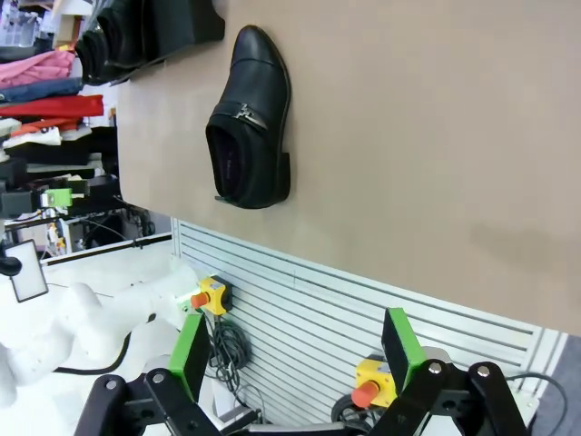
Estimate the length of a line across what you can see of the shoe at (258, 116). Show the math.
True size ≈ 9.9 cm
Edge pixels: (211, 116), (285, 117)
Apparent size = √((285 - 211)² + (117 - 116)²) = 74 px
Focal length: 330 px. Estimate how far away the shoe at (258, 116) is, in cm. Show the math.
Depth = focal length · true size / apparent size = 330 · 9.9 / 74 = 44.1 cm
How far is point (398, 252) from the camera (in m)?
0.378
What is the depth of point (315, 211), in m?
0.450
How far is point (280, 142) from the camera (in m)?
0.439
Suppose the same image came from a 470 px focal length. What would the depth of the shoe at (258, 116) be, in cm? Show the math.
Depth = focal length · true size / apparent size = 470 · 9.9 / 74 = 62.9 cm
